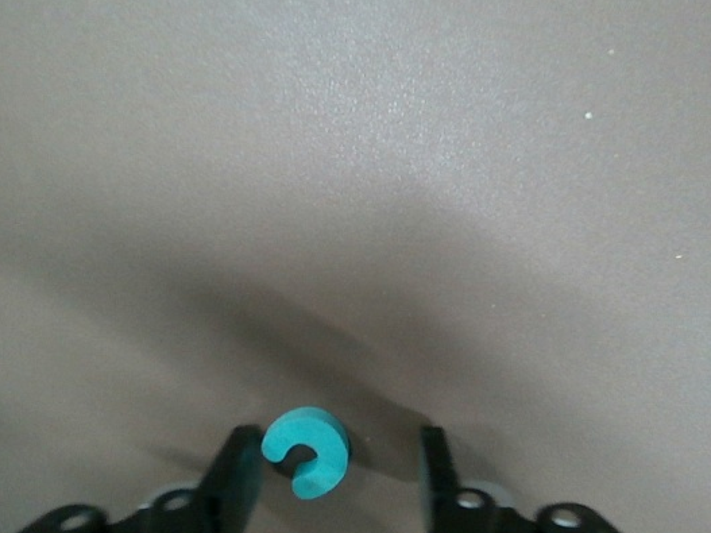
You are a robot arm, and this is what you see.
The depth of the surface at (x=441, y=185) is 144 millimetres.
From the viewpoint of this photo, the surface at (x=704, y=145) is 141 millimetres away.
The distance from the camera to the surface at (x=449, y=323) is 150 millimetres.
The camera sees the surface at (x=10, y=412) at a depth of 157 millimetres.
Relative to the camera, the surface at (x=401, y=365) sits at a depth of 152 millimetres.
